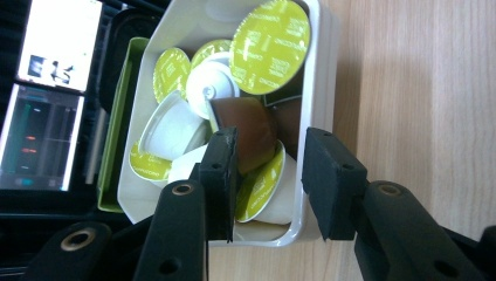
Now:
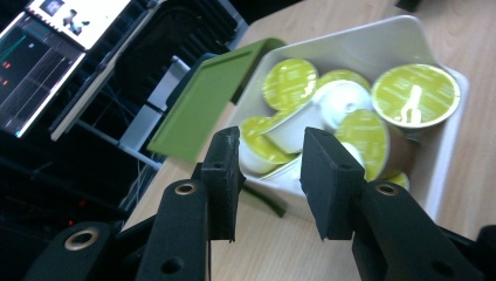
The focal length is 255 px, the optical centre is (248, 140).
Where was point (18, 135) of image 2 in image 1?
[63, 189]
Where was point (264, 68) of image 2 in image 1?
[147, 73]
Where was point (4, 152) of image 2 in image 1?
[61, 207]
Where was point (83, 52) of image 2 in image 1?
[80, 94]
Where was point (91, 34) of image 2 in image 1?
[80, 75]
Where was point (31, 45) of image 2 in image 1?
[36, 109]
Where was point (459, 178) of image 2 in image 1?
[373, 118]
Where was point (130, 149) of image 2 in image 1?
hidden
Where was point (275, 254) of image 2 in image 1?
[242, 251]
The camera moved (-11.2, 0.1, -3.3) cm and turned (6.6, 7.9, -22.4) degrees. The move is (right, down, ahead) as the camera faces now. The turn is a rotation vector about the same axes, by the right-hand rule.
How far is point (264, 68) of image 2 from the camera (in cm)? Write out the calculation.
In image 1: (147, 73)
Lens distortion: small
With the camera's turn undone = (147, 73) rotated by (-6.6, -7.9, 22.4) degrees = (138, 59)
Disparity in x = 138 - 264 = -126 px
Pixels from centre = 138 - 248 = -110 px
Depth = (focal length · move right - pixels from centre · move ahead) / disparity = (255 · (-11.2) - (-110) · (-3.3)) / (-126) = (-2856 - 363) / (-126) = -3219 / (-126) = 25.5 cm
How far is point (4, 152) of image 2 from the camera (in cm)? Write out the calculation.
In image 1: (61, 207)
Lens distortion: small
With the camera's turn undone = (61, 207) rotated by (-6.6, -7.9, 22.4) degrees = (-24, 153)
Disparity in x = -24 - 4 = -28 px
Pixels from centre = -24 - 248 = -272 px
Depth = (focal length · move right - pixels from centre · move ahead) / disparity = (255 · (-11.2) - (-272) · (-3.3)) / (-28) = (-2856 - 897.6) / (-28) = -3753.6 / (-28) = 134.1 cm
